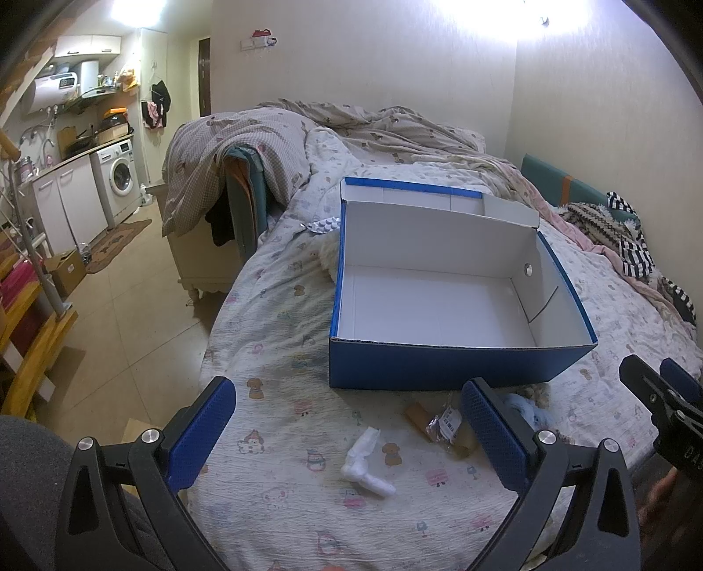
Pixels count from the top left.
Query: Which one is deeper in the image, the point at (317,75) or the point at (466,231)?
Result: The point at (317,75).
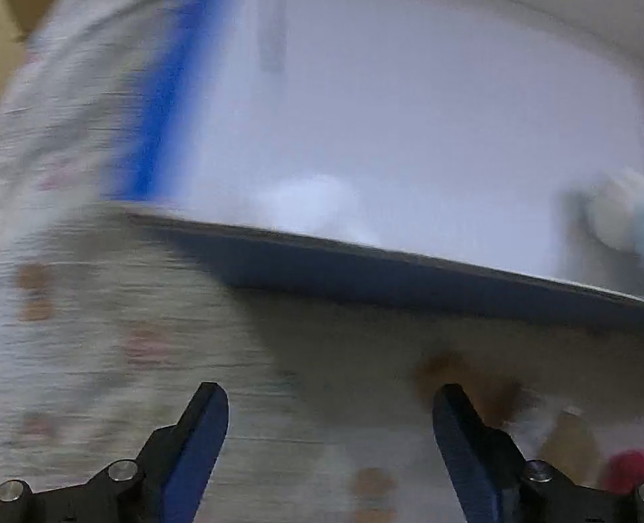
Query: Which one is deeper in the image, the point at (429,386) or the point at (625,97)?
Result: The point at (625,97).
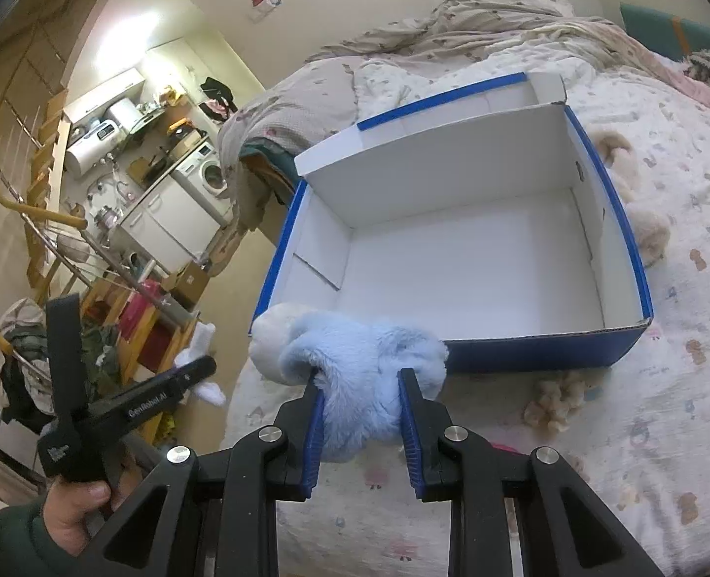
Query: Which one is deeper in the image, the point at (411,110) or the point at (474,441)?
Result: The point at (411,110).
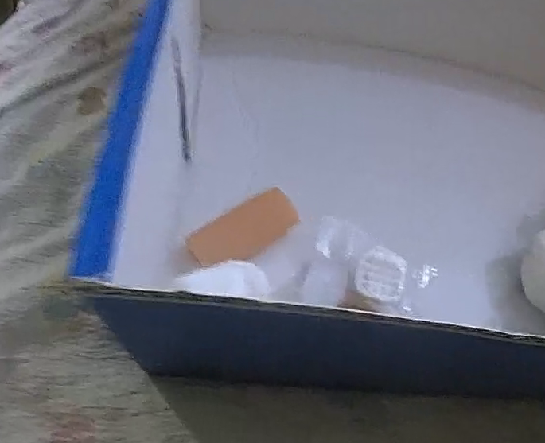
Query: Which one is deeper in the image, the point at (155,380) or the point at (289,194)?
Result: The point at (289,194).
